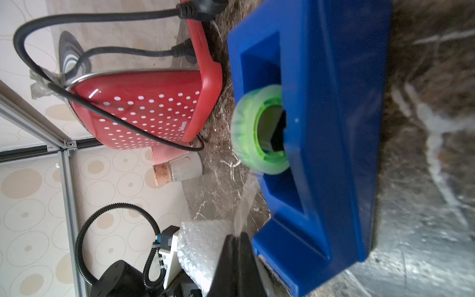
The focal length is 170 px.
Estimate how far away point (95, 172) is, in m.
0.74
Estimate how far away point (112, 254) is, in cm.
67.8
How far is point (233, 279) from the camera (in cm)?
6.6
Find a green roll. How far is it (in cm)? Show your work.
Position in the image: (246, 133)
Opposite edges: (255, 90), (262, 172)
Span in pixels = √((262 − 255)² + (172 − 90)²) = 82 px
True span ≈ 4.2 cm
Depth = focal length × true span / span in pixels = 170 × 4.2 / 82 = 8.7 cm
